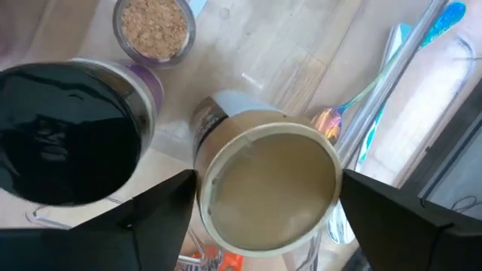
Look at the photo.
**If the black round lid seen at [71, 138] is ranked as less distant from the camera than the small spice jar seen at [156, 62], is that ranking correct or wrong?**
correct

**Suppose a camera move to centre the small spice jar seen at [156, 62] is too large. Which side of centre will the small spice jar seen at [156, 62] end up on, left or right?**
right

**If the black round lid seen at [71, 138] must leave the photo by the nearest side, which way does it travel, right or left?**
left

**To push the black round lid seen at [71, 138] off the nearer of the photo's left and right edges, which side of it do I poke, right or left?**
right

**If the two objects were actually the same size, which would look smaller in the image, the black round lid seen at [71, 138] or the small spice jar seen at [156, 62]?**
the small spice jar

